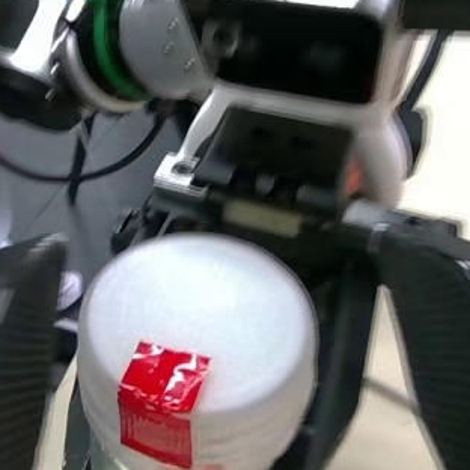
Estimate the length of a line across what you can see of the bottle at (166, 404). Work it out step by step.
Real span ≈ 3.5 cm
Edges: (82, 397), (302, 416)
Apparent span = √((302 - 82)² + (416 - 397)²) = 221 px
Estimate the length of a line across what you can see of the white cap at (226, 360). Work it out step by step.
Real span ≈ 3.7 cm
Edges: (79, 360), (315, 360)
Apparent span = 315 - 79 = 236 px
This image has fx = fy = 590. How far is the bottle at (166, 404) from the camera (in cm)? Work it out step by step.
Depth = focal length · real span / apparent span = 590 · 3.5 / 221 = 9.3 cm
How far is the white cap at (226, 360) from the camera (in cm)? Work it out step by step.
Depth = focal length · real span / apparent span = 590 · 3.7 / 236 = 9.2 cm
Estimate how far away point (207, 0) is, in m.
0.108
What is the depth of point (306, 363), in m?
0.093
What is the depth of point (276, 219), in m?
0.141
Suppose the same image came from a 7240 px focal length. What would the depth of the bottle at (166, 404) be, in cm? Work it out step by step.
Depth = focal length · real span / apparent span = 7240 · 3.5 / 221 = 114.7 cm
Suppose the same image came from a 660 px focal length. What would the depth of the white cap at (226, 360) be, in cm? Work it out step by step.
Depth = focal length · real span / apparent span = 660 · 3.7 / 236 = 10.3 cm
